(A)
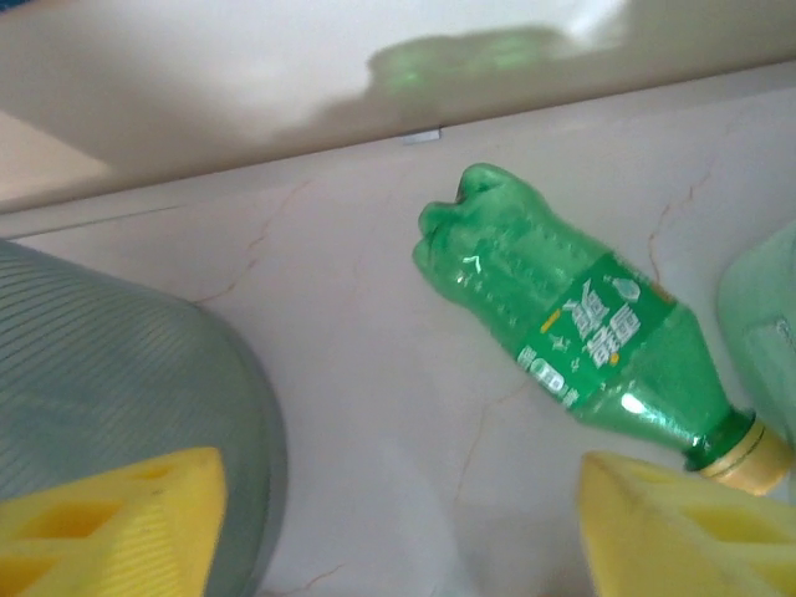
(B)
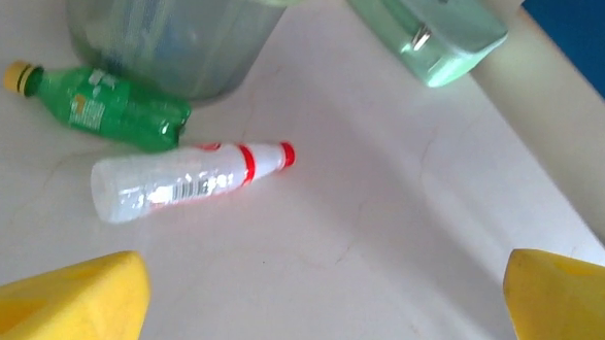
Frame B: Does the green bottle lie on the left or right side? left
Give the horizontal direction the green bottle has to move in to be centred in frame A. left
